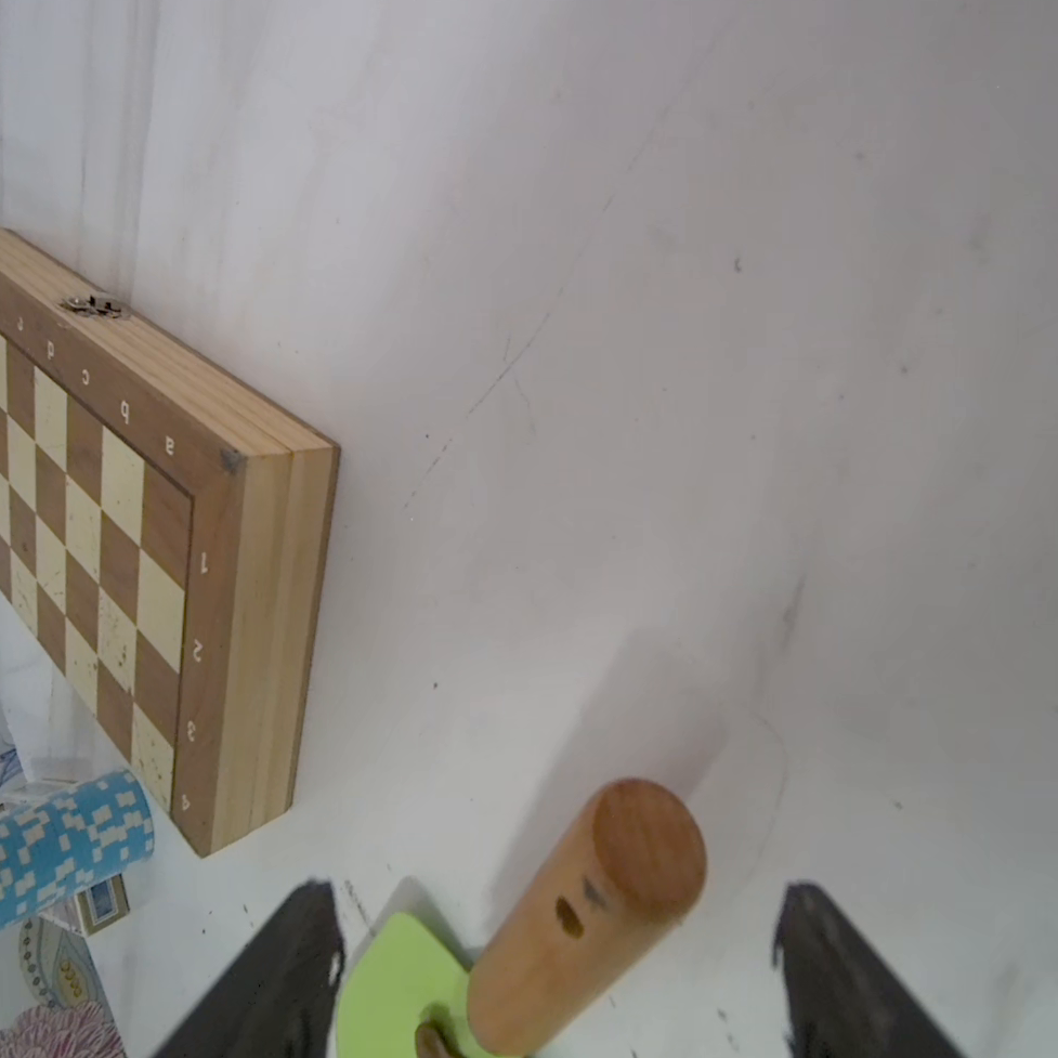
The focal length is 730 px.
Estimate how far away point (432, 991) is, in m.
0.20
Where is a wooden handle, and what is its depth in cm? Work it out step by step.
Pixel: (613, 891)
Edge pixels: (530, 884), (634, 962)
Span in the image = √((634 − 530)² + (962 − 884)²) = 130 px
Real span ≈ 2.1 cm
Depth = focal length × real span / span in the image = 730 × 2.1 / 130 = 11.8 cm
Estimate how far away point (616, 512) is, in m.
0.14
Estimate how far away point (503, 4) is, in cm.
14.2
